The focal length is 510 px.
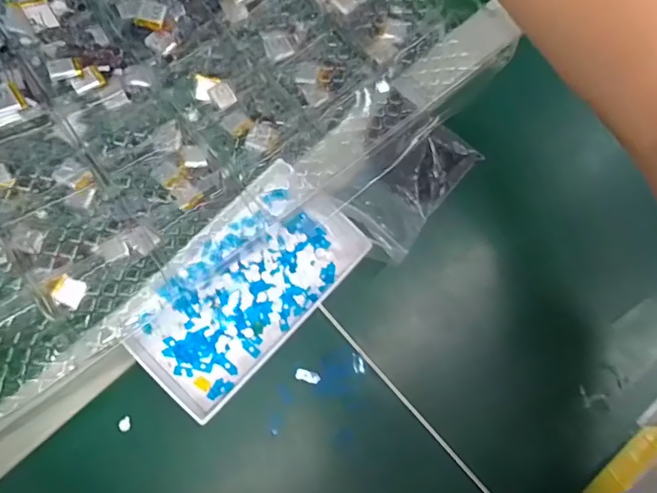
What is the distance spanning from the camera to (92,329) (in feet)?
1.02

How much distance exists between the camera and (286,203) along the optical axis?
0.40 metres

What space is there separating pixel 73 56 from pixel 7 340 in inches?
8.39

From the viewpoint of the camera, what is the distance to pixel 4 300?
12.23 inches

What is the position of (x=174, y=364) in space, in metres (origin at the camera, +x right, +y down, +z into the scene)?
(-0.114, 0.087, 0.372)

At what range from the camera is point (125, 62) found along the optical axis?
0.40m

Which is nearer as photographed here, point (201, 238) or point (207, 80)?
point (201, 238)

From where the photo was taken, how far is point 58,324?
1.004 ft

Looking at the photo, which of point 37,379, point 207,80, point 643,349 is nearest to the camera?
point 37,379

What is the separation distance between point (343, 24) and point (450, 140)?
12.3 centimetres

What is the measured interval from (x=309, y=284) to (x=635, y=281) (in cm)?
24.0

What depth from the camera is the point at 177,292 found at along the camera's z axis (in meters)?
0.38

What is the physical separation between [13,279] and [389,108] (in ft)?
0.89

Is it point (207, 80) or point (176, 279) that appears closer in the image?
point (176, 279)

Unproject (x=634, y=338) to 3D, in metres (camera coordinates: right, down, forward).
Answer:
(0.226, 0.068, 0.381)

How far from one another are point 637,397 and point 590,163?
0.17 metres

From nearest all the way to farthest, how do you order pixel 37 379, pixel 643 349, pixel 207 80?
pixel 37 379, pixel 643 349, pixel 207 80

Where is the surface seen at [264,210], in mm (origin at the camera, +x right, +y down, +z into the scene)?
(-50, -28, 395)

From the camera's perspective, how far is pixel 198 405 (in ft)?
1.21

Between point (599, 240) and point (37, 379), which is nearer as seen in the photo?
point (37, 379)

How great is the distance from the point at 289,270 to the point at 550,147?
225mm

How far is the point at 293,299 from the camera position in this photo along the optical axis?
38.4 cm

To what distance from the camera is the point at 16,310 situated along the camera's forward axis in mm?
309
